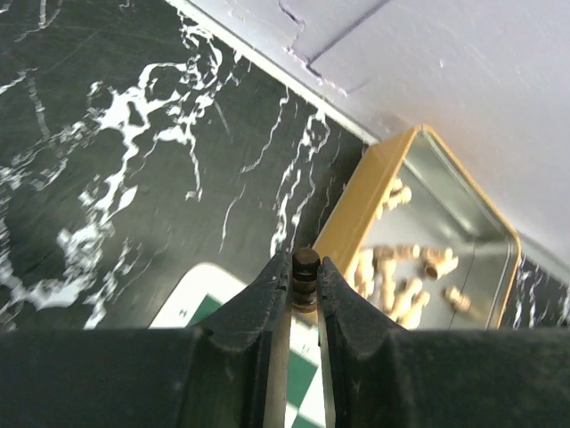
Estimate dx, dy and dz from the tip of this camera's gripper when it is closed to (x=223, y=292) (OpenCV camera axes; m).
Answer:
(-0.051, 0.035, 0.124)

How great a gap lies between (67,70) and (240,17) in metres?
0.130

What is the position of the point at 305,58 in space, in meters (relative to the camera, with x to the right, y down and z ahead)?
(0.018, -0.131, 0.325)

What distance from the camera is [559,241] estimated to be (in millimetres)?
478

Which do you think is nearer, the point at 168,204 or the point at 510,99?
the point at 168,204

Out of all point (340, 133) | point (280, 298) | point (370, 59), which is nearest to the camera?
point (280, 298)

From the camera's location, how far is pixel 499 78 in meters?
0.280

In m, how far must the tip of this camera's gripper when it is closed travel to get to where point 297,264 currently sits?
0.013

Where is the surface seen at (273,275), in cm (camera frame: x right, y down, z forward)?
(-0.3, 1.9, 11.7)

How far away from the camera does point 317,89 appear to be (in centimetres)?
34.0

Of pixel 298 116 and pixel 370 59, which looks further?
pixel 298 116

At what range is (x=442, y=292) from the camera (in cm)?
38.2

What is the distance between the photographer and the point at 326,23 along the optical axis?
0.940 ft

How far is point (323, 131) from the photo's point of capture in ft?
1.108

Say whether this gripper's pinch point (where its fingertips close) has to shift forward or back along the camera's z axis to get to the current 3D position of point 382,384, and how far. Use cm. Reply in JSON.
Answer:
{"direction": "back", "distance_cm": 11.1}

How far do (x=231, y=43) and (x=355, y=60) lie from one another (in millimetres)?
100

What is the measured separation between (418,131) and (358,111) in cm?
6.6

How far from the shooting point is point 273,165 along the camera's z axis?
0.308m

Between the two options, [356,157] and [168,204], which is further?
[356,157]

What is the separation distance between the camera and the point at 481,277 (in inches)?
15.13

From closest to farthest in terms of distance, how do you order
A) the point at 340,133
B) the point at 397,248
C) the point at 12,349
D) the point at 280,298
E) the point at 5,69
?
the point at 12,349 → the point at 280,298 → the point at 5,69 → the point at 397,248 → the point at 340,133

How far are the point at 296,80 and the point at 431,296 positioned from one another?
24.2 cm

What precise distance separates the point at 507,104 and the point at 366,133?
122mm

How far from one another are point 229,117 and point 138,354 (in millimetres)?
275

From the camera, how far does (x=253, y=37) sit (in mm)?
308

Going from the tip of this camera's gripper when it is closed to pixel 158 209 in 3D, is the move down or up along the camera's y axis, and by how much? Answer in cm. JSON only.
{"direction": "up", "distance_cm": 2.2}

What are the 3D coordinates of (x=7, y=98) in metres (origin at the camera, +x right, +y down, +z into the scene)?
(-0.156, -0.065, 0.226)
